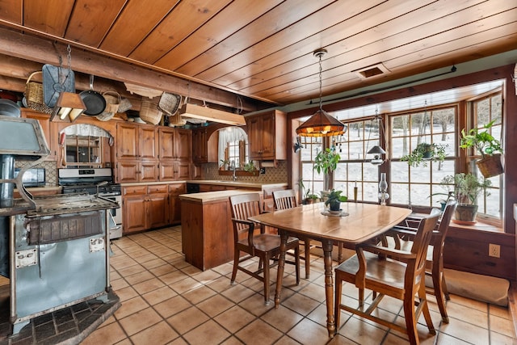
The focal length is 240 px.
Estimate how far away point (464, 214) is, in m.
2.69
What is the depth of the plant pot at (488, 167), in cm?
234.2
